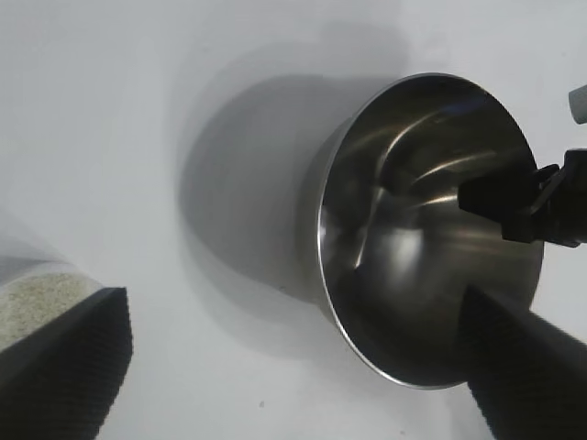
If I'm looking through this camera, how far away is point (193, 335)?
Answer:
Point (193, 335) sits about 34cm away.
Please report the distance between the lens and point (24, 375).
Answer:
Estimated at 8cm.
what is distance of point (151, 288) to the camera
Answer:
Roughly 33cm.
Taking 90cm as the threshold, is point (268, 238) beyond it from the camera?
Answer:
No
